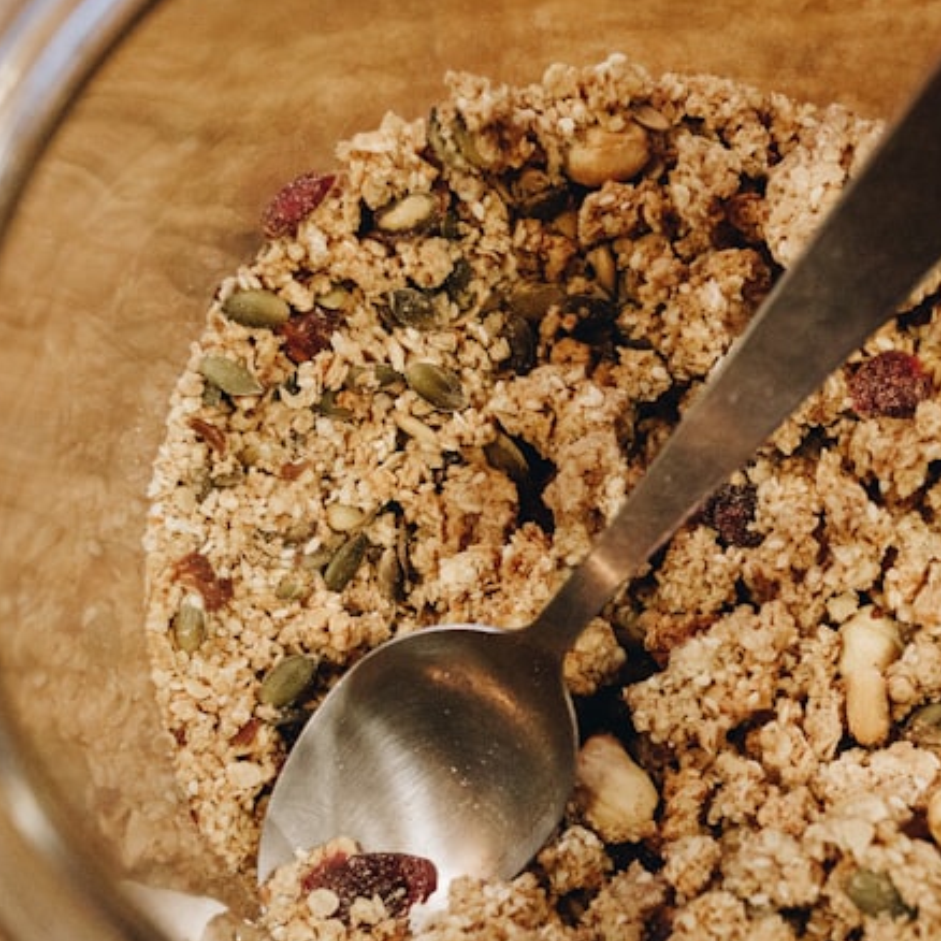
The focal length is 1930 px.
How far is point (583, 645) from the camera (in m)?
0.250
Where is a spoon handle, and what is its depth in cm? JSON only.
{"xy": [881, 241], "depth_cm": 21.3}
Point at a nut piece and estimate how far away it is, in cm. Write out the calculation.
Pixel: (869, 675)
Endpoints: (866, 609), (869, 746)
Size in the image = sqrt((869 - 866)^2 + (746 - 609)^2) = 137 px
Physical size: about 1.7 cm
Depth = focal length * physical size / size in the image = 1930 * 1.7 / 137 = 23.9 cm
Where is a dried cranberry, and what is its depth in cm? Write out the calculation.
Pixel: (374, 879)
Endpoints: (303, 877), (437, 881)
Size in the image = sqrt((437 - 303)^2 + (881 - 877)^2) = 134 px
Physical size: about 1.7 cm
Depth = focal length * physical size / size in the image = 1930 * 1.7 / 134 = 24.5 cm
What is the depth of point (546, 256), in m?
0.258
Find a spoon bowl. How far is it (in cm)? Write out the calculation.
Pixel: (435, 755)
Endpoints: (267, 819), (568, 703)
Size in the image = sqrt((568 - 267)^2 + (819 - 703)^2) = 323 px
Physical size: about 4.1 cm
Depth = focal length * physical size / size in the image = 1930 * 4.1 / 323 = 24.5 cm
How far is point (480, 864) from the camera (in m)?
0.247
